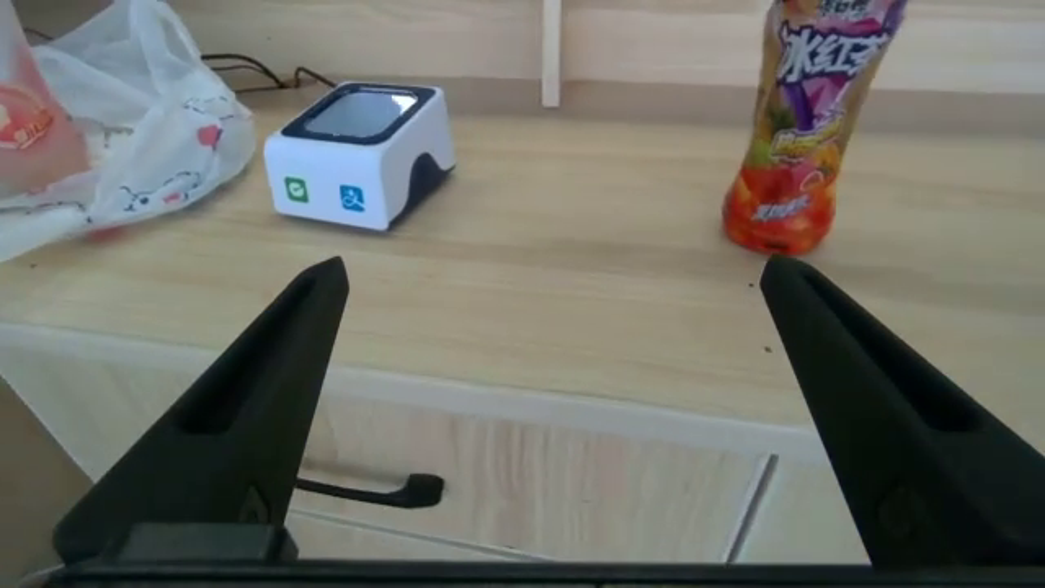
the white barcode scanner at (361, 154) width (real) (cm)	13
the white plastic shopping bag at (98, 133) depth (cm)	52
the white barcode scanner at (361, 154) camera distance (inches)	13
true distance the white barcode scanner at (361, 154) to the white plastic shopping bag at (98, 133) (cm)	37
